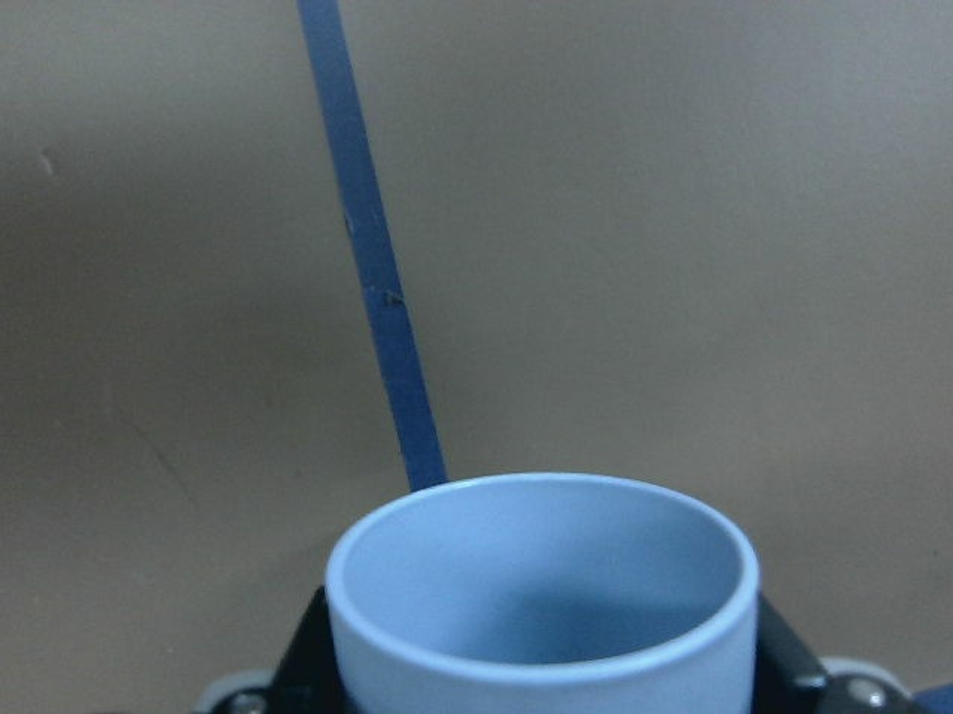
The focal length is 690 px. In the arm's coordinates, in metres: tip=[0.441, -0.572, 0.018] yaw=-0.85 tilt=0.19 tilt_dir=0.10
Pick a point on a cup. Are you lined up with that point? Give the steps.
Cup: pixel (514, 594)
Spot straight below the gripper: (530, 608)
Offset right in the image ≈ -0.004 m
Offset up in the image ≈ 0.002 m
Image right, in the arm's axes = (cos(yaw), sin(yaw)) = (cos(-0.85), sin(-0.85)) = (0.660, -0.751)
Image up, in the arm's axes = (-sin(yaw), cos(yaw)) = (0.751, 0.660)
Move = offset right × image right + offset up × image up = -0.004 × (0.660, -0.751) + 0.002 × (0.751, 0.660) = (-0.001, 0.004) m
New position = tip + move = (0.441, -0.572) + (-0.001, 0.004) = (0.440, -0.568) m
Distance to move = √((-0.001)² + 0.004²) = 0.004 m
Lined up (within 0.02 m)? 0.004 < 0.02, so yes
